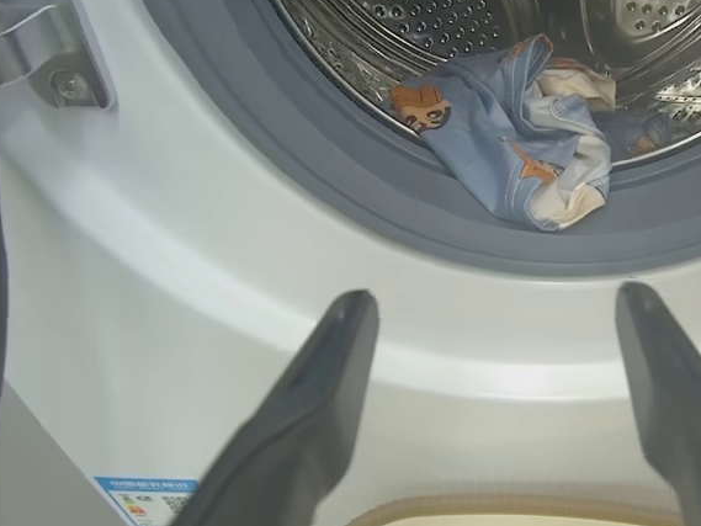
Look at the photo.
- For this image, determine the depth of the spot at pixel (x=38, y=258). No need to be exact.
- The camera is 29 centimeters from the spot at pixel (x=38, y=258).
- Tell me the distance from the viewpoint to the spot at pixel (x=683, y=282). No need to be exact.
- Approximately 27 centimeters.
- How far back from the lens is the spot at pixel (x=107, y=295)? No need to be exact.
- I'd estimate 30 centimeters.
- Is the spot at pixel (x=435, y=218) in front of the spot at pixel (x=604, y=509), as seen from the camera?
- yes
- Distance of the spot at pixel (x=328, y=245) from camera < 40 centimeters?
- yes
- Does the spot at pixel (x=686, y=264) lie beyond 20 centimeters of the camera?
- yes
